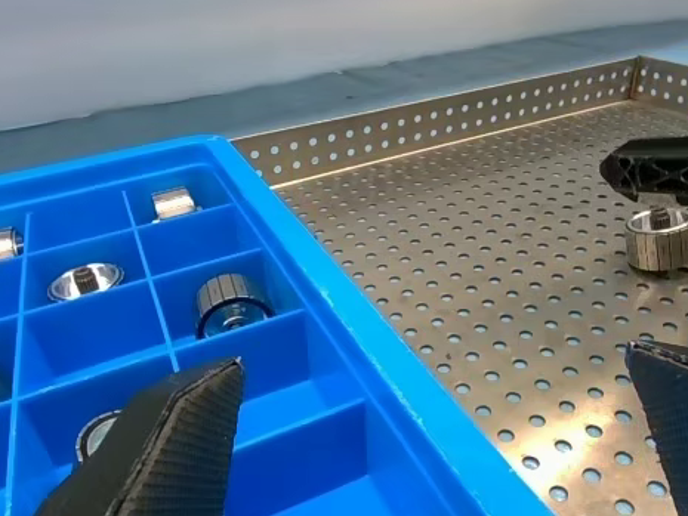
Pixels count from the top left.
**how far is it the surface at x=508, y=469 to the surface at x=378, y=467**
About 6.2 centimeters

**At what distance from the camera does the surface at x=508, y=469 appear?**
About 14.4 centimeters

**which is deeper the surface at x=642, y=348 or the surface at x=598, y=105**
The surface at x=598, y=105

**how far away is the surface at x=378, y=467 from the camera in this shot**
About 19.5 centimeters

**Report the depth value at the surface at x=502, y=422.**
About 22.8 centimeters

